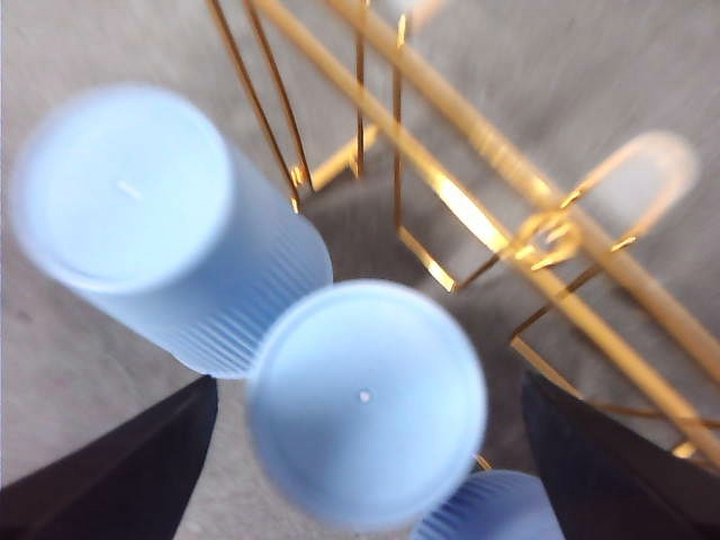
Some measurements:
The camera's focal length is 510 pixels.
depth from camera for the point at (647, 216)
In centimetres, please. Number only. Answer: 27
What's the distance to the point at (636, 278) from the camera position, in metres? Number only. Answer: 0.26
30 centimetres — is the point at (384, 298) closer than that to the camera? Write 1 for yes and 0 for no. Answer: 1
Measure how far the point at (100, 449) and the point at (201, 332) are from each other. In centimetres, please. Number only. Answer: 7
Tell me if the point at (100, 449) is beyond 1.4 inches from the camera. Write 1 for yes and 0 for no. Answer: 1
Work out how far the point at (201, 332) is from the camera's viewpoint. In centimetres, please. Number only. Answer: 15
